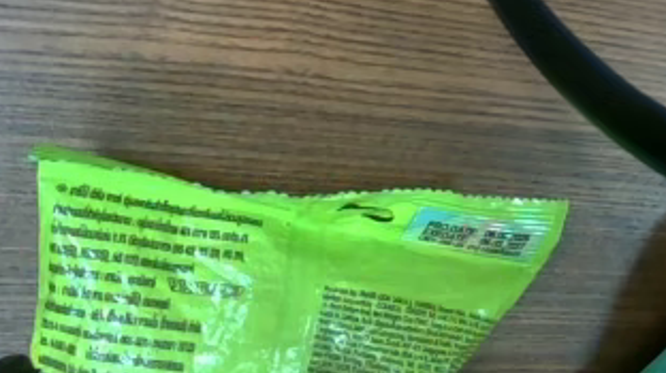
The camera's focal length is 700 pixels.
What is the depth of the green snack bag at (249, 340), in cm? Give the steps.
True span ≈ 11.6 cm
Edges: (36, 337), (478, 345)
Apparent span = √((478 − 36)² + (345 − 337)²) = 442 px
Depth = focal length × true span ÷ apparent span = 700 × 11.6 ÷ 442 = 18.4 cm
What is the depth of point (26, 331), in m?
0.194
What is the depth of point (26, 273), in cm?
19.3
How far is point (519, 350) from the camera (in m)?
0.233
